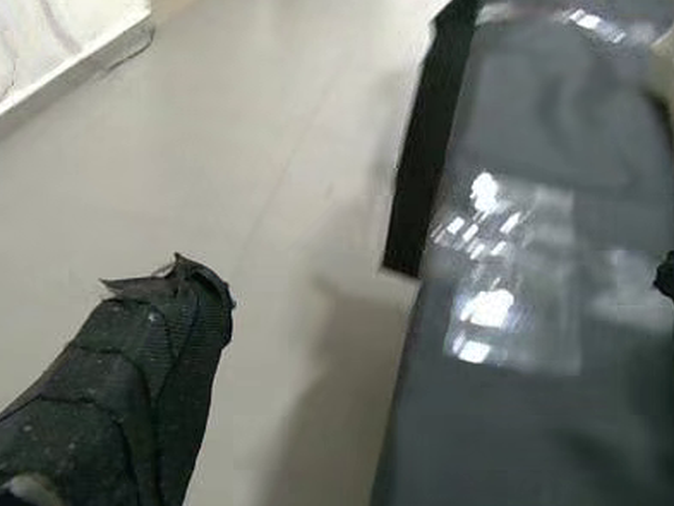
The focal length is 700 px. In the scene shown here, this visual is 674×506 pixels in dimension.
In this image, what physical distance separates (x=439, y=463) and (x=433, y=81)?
0.742m

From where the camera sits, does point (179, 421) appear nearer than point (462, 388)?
Yes

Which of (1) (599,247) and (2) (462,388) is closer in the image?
(2) (462,388)

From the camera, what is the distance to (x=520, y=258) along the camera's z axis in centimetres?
33.7

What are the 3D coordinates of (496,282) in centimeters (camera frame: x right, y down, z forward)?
(7.4, 1.3, 31.9)

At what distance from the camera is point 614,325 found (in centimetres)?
30.2

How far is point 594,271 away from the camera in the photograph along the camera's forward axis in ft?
1.094

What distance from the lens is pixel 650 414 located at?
261mm

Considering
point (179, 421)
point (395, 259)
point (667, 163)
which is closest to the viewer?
point (179, 421)

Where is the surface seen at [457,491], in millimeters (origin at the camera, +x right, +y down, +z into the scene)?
(39, 77, 224)

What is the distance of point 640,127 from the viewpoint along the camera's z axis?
0.471 meters

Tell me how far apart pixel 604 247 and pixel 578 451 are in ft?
0.464

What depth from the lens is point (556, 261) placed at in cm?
33.7

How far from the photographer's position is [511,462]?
23.6cm

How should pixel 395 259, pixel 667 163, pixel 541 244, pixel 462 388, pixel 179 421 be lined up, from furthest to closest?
pixel 395 259 → pixel 667 163 → pixel 541 244 → pixel 462 388 → pixel 179 421

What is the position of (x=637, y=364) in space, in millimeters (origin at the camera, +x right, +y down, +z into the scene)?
(127, 47, 283)

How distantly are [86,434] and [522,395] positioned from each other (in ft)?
0.725

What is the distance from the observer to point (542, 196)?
15.19 inches

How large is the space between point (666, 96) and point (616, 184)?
0.518ft

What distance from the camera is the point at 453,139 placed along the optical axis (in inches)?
17.28

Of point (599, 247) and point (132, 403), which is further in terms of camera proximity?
point (599, 247)
